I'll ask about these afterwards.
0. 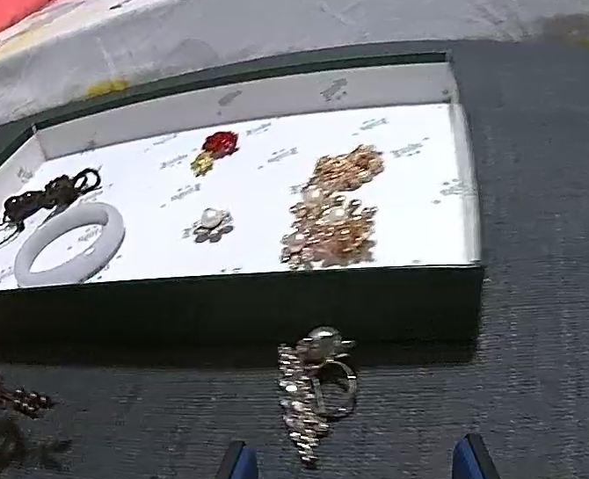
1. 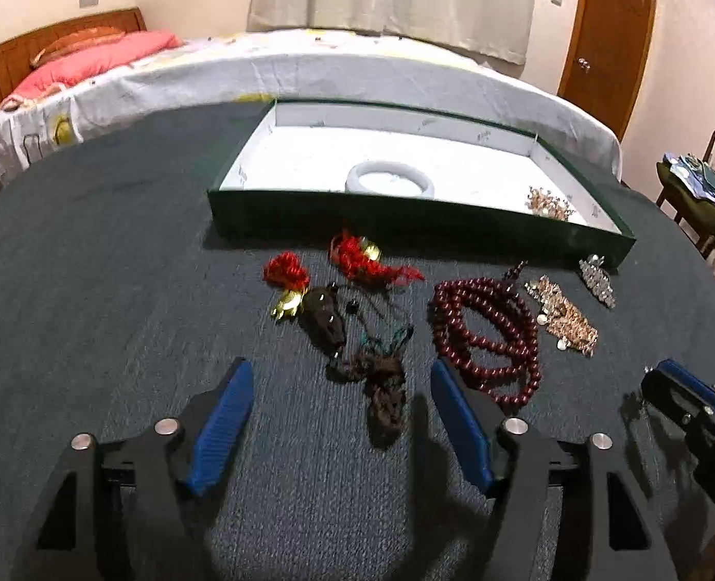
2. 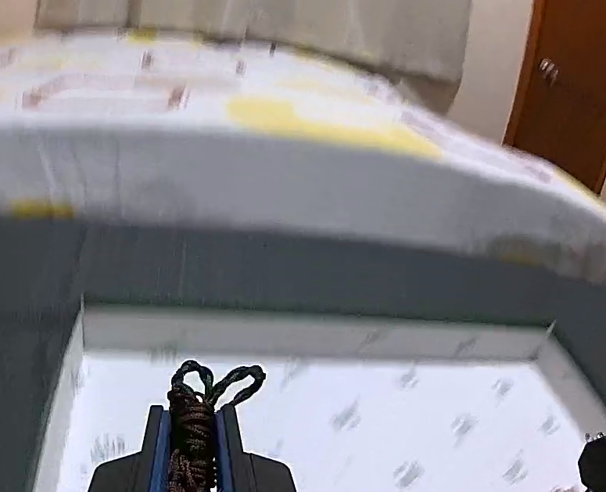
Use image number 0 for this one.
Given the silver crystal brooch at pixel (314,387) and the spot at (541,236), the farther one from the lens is the spot at (541,236).
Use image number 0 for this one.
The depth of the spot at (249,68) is 539 mm.
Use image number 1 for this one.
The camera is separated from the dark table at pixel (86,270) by 151 mm.
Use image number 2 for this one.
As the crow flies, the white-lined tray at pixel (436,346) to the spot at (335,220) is 230 mm.
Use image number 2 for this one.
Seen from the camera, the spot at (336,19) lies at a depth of 1688 mm.
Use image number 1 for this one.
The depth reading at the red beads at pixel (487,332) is 155 mm.
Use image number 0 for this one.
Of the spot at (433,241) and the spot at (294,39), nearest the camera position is the spot at (433,241).
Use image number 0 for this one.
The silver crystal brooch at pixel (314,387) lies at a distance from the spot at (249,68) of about 436 mm.
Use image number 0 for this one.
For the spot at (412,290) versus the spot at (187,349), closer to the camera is the spot at (412,290).
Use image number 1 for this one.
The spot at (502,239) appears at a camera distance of 189 mm.
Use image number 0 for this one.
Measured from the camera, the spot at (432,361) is 173 mm away.
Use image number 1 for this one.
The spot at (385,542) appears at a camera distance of 87 mm.
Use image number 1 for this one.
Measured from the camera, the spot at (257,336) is 140 mm away.
